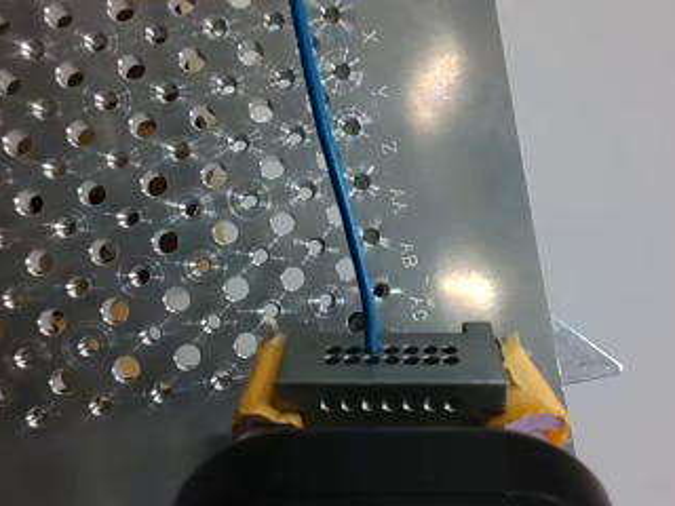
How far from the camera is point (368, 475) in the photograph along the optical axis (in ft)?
0.25

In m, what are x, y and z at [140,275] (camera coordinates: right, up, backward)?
(-0.067, -0.008, -0.220)

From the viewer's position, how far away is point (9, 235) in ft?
0.71

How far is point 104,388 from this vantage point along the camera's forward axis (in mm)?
217

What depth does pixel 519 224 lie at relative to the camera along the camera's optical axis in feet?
0.77

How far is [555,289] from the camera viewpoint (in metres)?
0.25

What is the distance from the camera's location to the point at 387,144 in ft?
0.75

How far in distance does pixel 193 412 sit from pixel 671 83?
0.23 metres

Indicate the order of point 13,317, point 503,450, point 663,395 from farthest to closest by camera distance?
point 663,395
point 13,317
point 503,450

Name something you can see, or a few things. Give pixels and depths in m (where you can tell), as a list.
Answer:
- blue cable [342, 199]
- black connector [393, 378]: 0.111 m

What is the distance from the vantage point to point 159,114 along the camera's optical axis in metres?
0.22

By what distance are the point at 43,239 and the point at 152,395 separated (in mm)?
63

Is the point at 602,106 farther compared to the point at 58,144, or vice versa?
the point at 602,106

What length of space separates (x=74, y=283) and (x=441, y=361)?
0.484 ft

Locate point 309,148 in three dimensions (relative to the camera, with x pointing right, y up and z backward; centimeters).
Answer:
(-1.0, 3.7, -22.7)

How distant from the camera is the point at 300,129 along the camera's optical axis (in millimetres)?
228

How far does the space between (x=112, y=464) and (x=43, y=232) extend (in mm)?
80

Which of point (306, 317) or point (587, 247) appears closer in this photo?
point (306, 317)
